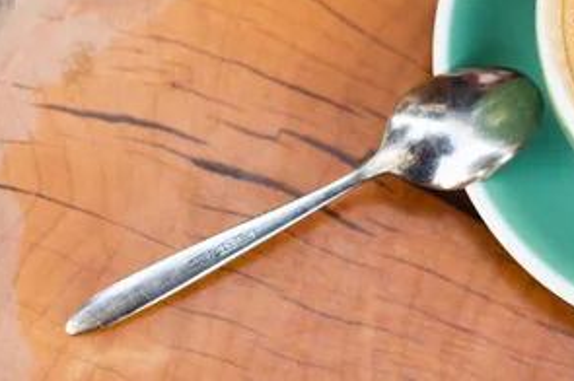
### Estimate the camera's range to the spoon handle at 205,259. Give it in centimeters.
45.8 centimeters.

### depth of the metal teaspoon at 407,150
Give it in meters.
0.462 meters.

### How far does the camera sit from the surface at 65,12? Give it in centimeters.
48.4 centimeters.

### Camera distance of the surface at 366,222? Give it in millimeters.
474 millimeters.

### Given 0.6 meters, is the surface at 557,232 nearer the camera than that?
Yes.

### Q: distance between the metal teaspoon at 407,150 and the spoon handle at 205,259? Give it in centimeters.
6.1 centimeters.

